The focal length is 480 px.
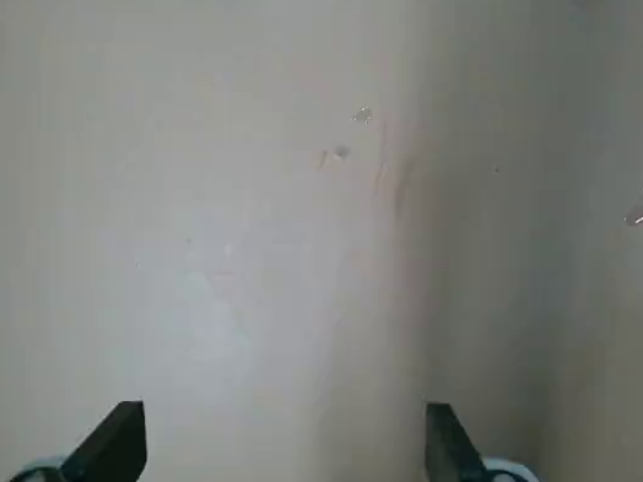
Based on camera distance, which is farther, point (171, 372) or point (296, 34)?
point (171, 372)

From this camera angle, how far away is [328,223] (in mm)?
602

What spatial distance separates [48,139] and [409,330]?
0.52m

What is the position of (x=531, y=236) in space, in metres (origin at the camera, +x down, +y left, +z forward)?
(-0.006, -0.264, 0.600)

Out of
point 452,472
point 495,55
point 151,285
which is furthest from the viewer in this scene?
point 151,285

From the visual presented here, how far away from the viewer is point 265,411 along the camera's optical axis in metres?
0.63

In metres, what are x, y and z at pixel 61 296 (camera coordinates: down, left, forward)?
(0.073, 0.342, 0.617)

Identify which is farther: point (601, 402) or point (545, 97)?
point (601, 402)

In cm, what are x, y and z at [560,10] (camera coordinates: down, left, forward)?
(-27.1, -28.0, 56.8)

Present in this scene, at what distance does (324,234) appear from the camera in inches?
23.77

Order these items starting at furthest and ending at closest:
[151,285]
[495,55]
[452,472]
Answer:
[151,285], [495,55], [452,472]

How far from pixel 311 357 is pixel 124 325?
0.25 metres

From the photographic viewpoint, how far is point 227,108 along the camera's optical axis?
0.59 m

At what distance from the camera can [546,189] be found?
1.945 feet

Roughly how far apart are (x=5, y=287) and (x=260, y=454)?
0.41 meters

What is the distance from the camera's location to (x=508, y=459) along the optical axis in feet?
2.08

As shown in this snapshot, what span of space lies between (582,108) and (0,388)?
32.98 inches

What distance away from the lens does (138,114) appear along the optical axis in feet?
1.93

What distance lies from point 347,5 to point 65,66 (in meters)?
0.35

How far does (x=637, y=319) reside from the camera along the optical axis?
0.61 m

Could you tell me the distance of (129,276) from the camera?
24.14 inches

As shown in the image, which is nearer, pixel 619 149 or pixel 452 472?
pixel 452 472

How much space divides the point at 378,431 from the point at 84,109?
562 millimetres
